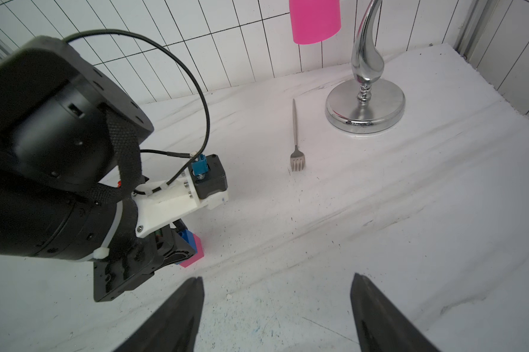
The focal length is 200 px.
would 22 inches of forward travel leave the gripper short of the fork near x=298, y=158 No
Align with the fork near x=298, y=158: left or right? Right
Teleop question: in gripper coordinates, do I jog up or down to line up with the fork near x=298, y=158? Down
